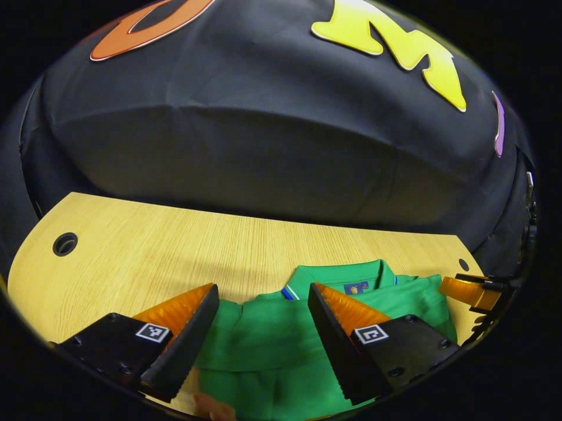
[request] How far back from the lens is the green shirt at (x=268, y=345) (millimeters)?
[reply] 126 mm
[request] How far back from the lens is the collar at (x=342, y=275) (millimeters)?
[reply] 207 mm
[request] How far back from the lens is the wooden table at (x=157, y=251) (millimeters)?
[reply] 187 mm
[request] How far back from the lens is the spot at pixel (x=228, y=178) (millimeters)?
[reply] 244 mm
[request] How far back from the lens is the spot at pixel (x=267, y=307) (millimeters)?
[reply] 160 mm
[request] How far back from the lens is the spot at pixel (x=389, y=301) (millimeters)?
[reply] 177 mm
